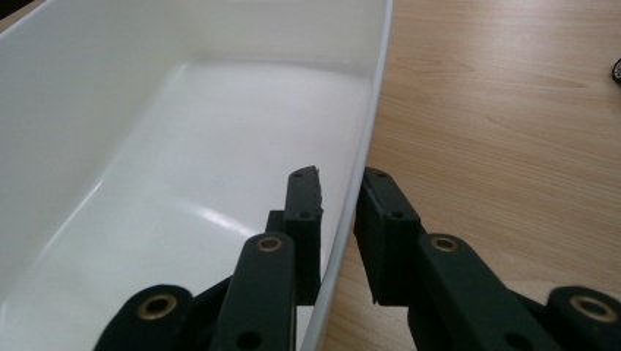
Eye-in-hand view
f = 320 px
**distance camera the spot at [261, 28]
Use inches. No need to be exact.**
10

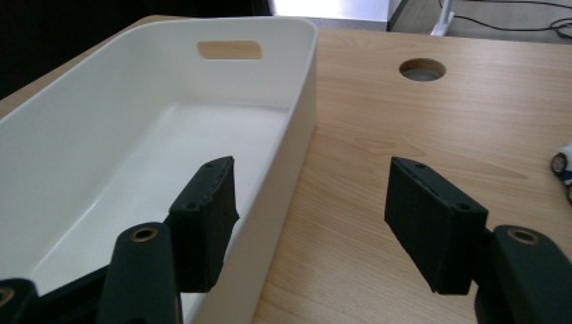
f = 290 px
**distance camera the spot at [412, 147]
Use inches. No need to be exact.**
10

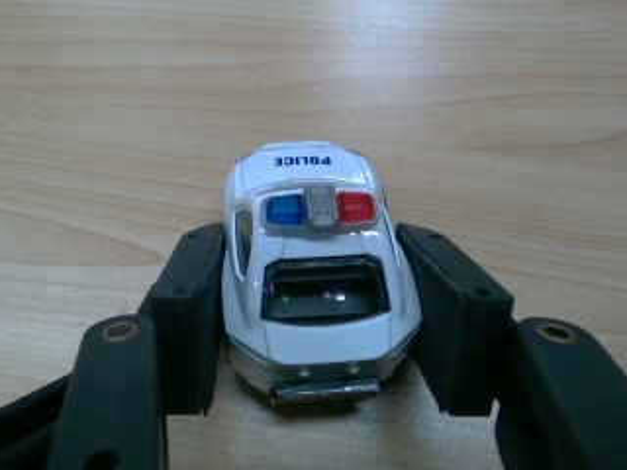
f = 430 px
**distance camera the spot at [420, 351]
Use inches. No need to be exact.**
3

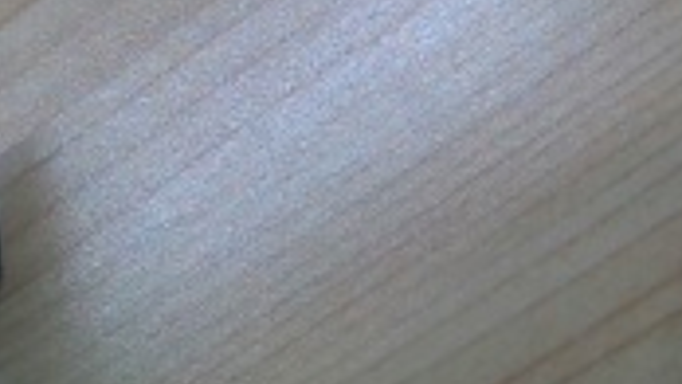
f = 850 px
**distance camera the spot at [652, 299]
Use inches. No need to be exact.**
4

